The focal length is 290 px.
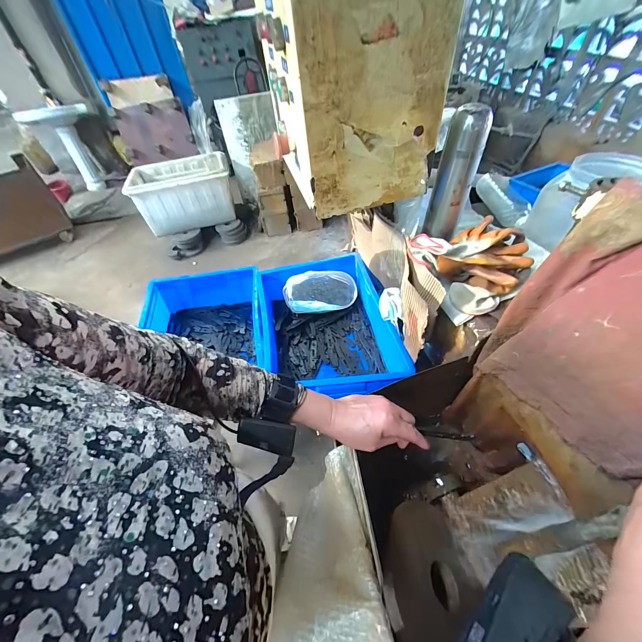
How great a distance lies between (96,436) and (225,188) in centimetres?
224.6

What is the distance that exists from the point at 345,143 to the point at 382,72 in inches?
3.40

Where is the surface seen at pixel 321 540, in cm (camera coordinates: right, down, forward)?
(0.0, 37.5, 49.5)

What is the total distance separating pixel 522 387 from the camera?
36.1 centimetres

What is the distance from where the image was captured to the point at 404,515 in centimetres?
43.7

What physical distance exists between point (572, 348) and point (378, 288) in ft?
1.574

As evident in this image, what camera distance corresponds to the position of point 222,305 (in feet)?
2.965

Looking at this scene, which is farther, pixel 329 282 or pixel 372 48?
pixel 329 282

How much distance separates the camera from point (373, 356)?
0.750 metres

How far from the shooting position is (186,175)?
6.950ft

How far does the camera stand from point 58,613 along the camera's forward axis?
0.128 metres

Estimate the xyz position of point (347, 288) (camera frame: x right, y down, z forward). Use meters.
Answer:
(0.074, -0.092, 0.820)

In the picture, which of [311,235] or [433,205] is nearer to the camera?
[433,205]

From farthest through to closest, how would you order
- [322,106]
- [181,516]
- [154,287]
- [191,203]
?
[191,203] > [154,287] > [322,106] > [181,516]

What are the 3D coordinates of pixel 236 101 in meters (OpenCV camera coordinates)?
(-0.567, -1.468, 1.932)

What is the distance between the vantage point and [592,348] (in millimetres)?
312

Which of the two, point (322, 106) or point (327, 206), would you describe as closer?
point (322, 106)

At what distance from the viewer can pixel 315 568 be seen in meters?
0.468

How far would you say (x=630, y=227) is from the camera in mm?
302

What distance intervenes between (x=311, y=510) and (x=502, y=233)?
605 millimetres

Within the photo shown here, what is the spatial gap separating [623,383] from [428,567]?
0.338m

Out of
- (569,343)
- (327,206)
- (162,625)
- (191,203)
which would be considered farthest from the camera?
(191,203)

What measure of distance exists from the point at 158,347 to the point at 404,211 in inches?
17.76
